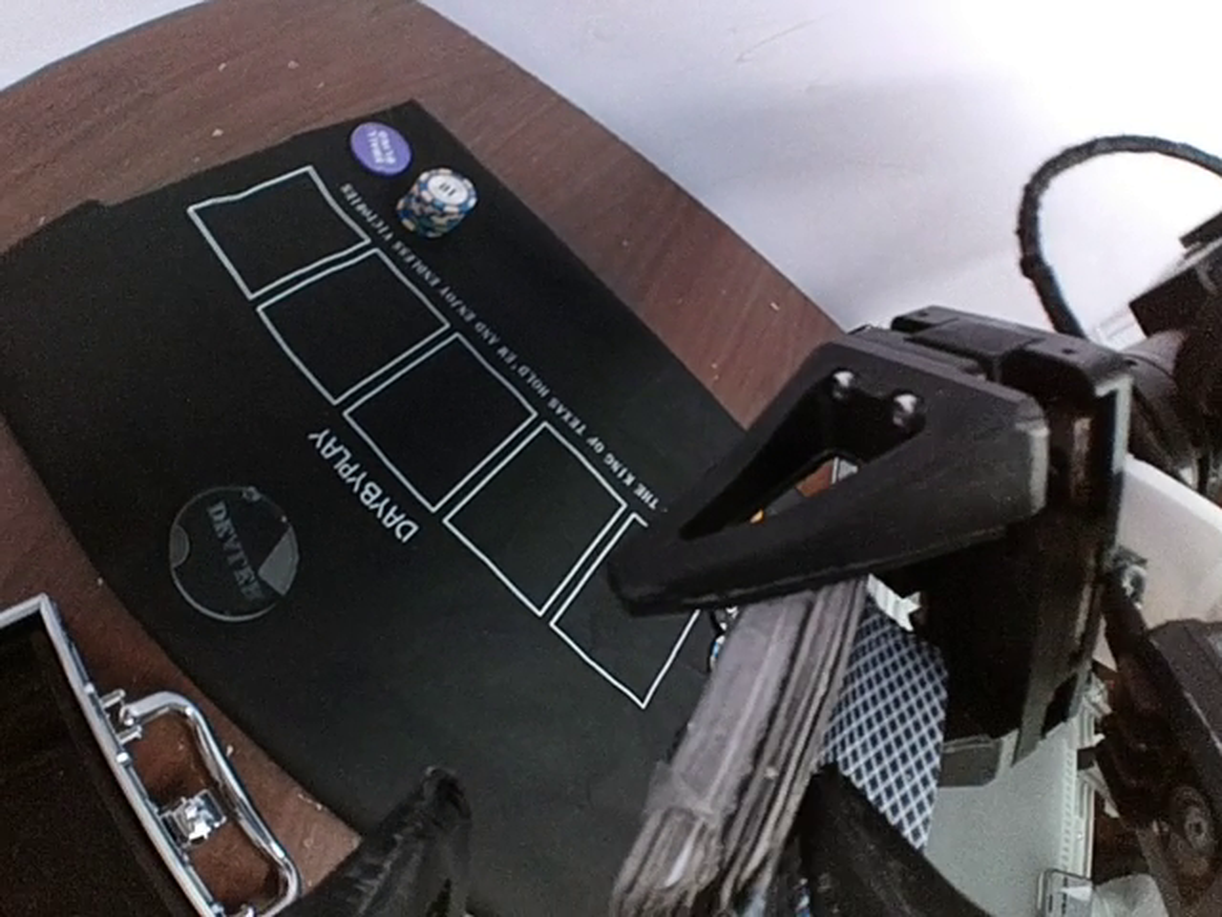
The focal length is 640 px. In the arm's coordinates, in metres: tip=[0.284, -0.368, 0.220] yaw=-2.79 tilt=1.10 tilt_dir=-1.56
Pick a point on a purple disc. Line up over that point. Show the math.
Purple disc: at (379, 144)
Spot straight below the gripper: (635, 805)
Offset right in the image ≈ -0.100 m
Offset up in the image ≈ 0.400 m
Image right, in the arm's axes = (cos(yaw), sin(yaw)) = (cos(-2.79), sin(-2.79)) = (-0.939, -0.344)
Image up, in the arm's axes = (-sin(yaw), cos(yaw)) = (0.344, -0.939)
Move = offset right * image right + offset up * image up = -0.100 * (-0.939, -0.344) + 0.400 * (0.344, -0.939) = (0.231, -0.341) m
Goal = tip + move = (0.284, -0.368) + (0.231, -0.341) = (0.515, -0.709) m
Distance to move = sqrt(0.231^2 + (-0.341)^2) = 0.412 m
Lined up before the move (within 0.02 m)? 0.412 >= 0.02, so no
